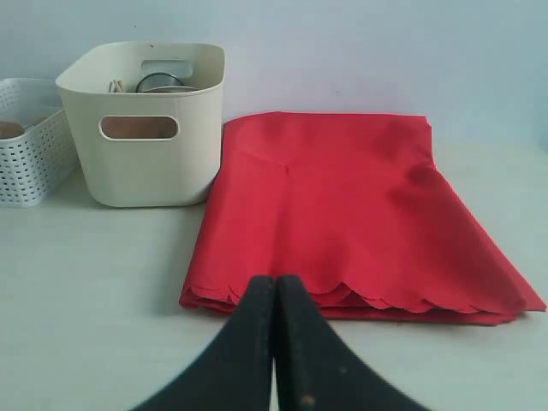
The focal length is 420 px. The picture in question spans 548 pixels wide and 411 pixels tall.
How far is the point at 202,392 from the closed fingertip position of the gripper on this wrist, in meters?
0.057

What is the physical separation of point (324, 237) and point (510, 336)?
0.182m

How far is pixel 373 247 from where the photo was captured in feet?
1.401

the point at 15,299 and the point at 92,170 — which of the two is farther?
the point at 92,170

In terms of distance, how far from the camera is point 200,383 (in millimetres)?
68

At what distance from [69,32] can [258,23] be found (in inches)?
10.99

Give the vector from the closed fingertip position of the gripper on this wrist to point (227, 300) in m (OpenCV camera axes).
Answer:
(-0.040, 0.060, 0.238)

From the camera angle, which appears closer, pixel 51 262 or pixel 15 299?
pixel 15 299

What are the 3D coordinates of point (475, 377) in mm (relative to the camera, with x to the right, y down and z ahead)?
(151, 140, 318)

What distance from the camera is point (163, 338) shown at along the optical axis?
34.2 centimetres

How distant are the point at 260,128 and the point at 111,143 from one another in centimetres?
24.3

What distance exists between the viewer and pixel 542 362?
331mm

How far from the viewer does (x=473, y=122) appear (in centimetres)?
67.0

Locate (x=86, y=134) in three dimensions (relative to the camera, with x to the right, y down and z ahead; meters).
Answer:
(-0.195, -0.059, 0.446)

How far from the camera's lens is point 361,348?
33.6 cm

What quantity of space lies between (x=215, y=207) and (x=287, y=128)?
227 mm

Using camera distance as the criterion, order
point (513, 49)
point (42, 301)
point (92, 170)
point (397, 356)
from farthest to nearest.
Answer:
point (513, 49) > point (92, 170) > point (42, 301) > point (397, 356)

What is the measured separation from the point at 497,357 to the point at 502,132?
0.450m

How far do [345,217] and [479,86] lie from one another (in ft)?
1.103

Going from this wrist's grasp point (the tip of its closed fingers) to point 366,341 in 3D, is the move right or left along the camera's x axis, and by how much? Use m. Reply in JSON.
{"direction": "right", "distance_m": 0.075}

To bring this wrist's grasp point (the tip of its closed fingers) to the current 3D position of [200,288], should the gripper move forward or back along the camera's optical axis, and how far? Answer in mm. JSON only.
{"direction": "forward", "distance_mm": 240}

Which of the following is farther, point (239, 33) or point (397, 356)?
point (239, 33)

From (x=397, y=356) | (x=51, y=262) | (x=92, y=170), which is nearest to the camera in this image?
(x=397, y=356)

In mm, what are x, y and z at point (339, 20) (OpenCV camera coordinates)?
(94, -238, 598)

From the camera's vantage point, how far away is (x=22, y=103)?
2.121 ft

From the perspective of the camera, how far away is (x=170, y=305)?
1.223 ft

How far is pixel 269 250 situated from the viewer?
422 millimetres
